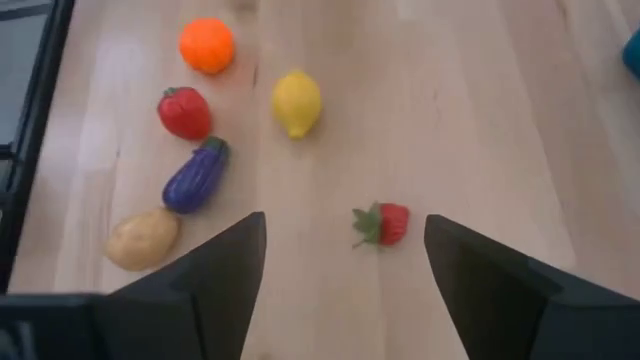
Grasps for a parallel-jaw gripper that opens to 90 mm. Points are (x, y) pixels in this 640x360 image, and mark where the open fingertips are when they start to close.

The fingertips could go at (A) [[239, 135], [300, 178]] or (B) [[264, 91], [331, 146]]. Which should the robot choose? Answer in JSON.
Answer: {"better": "B", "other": "misses"}

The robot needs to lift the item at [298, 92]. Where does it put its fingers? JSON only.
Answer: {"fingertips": [[270, 94], [334, 129]]}

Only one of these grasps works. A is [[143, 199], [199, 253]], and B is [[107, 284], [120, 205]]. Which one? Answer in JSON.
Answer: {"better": "A", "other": "slips"}

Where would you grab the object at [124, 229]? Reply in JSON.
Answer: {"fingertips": [[139, 200], [202, 250]]}

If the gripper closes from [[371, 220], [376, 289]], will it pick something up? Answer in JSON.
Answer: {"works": false, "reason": "finger_hits_object"}

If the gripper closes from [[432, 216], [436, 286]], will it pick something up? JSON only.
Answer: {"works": false, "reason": "misses"}

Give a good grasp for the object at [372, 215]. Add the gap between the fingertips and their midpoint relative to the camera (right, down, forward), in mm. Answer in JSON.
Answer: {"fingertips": [[379, 194], [383, 260]], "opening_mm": 51, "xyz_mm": [48, 37, 250]}

